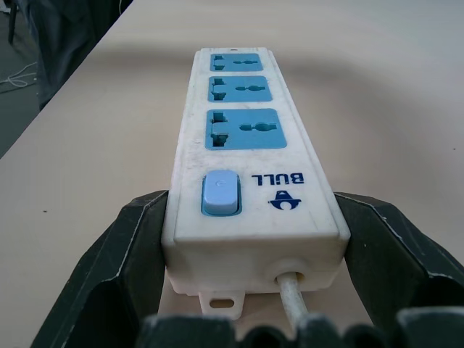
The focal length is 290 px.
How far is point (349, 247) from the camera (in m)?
0.084
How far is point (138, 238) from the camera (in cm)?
6.7
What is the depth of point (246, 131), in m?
0.118
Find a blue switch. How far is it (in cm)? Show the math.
Position in the image: (219, 193)
Opposite edges: (201, 192), (240, 192)
Span in the image = 240 − 201 = 39 px
Real span ≈ 1.2 cm
Distance from the camera = focal length × real span / span in the image = 290 × 1.2 / 39 = 8.9 cm
